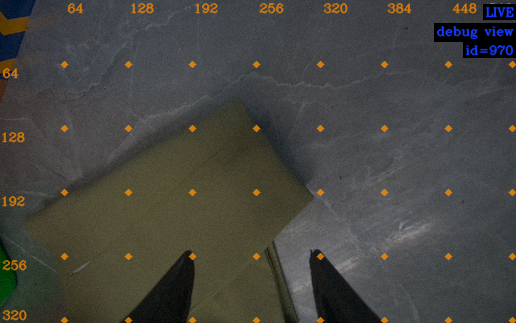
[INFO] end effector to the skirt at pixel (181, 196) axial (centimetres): 9
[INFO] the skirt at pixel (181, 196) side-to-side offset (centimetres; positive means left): +8
